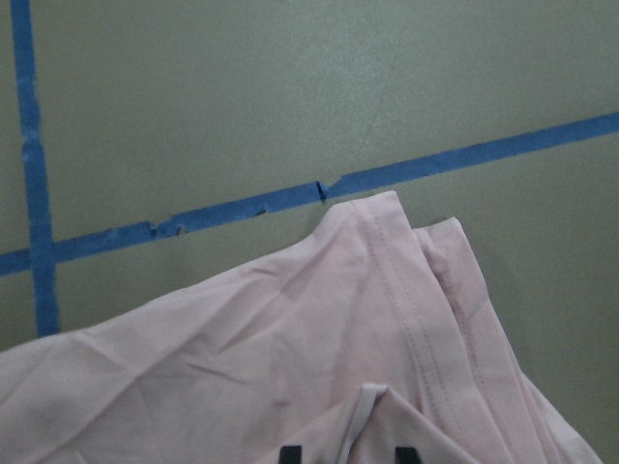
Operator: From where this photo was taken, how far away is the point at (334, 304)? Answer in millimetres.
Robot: Close to 188 millimetres.
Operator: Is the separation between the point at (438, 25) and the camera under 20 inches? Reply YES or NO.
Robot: YES
